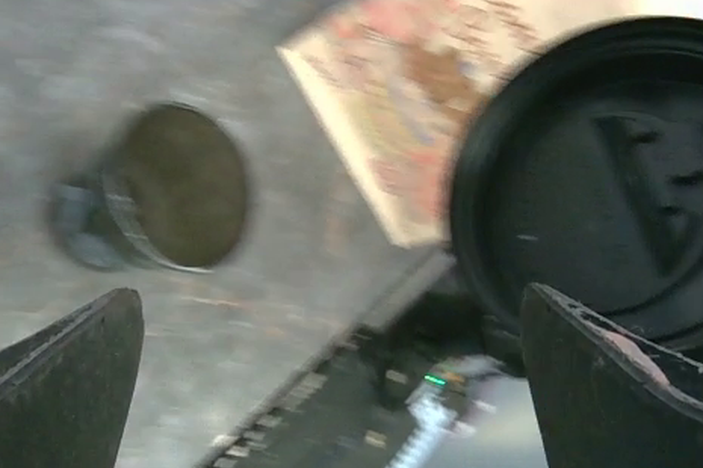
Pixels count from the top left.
In the pointing direction, the distance still to close between the jaws and the lid seen at <640, 181> is 3.5cm.
The off-center distance of the lid seen at <640, 181> from the gripper centerline is 8.2cm to the right.
